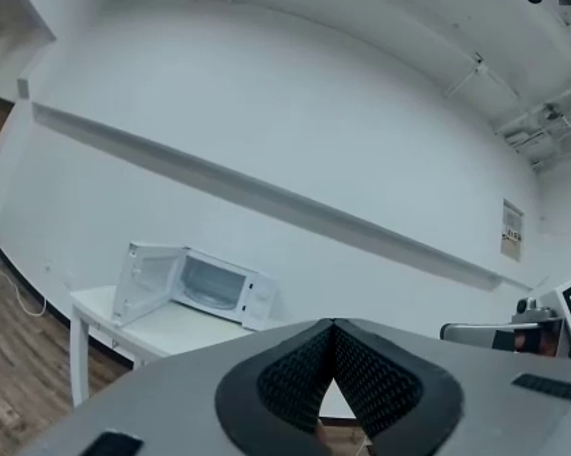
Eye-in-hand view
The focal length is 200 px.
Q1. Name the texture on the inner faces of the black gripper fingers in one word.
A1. Bumpy

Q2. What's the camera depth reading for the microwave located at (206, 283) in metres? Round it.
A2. 1.1

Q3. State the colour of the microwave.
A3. White

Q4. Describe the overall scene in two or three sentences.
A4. A tilted wide-angle view shows a room with plain white walls and a wood-look floor. A white microwave with its door open sits on a white table against the wall. Grey and black gripper parts fill the bottom of the view, and part of an exposed ceiling is visible at the upper right.

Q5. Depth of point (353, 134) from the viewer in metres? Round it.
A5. 1.2

